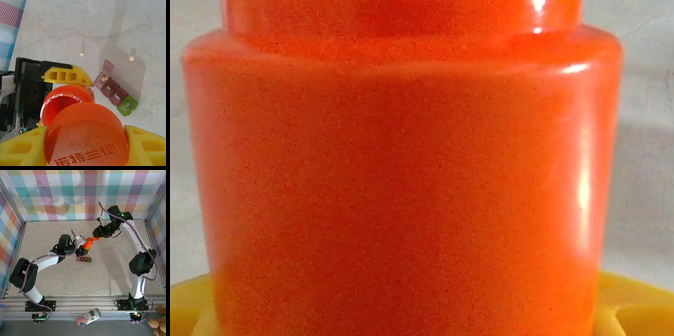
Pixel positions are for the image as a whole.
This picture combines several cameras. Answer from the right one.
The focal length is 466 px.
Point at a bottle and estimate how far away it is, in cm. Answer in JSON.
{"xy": [405, 133], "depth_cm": 4.6}
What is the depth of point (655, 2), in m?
0.48
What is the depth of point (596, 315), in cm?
6.5
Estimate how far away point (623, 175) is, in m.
0.32
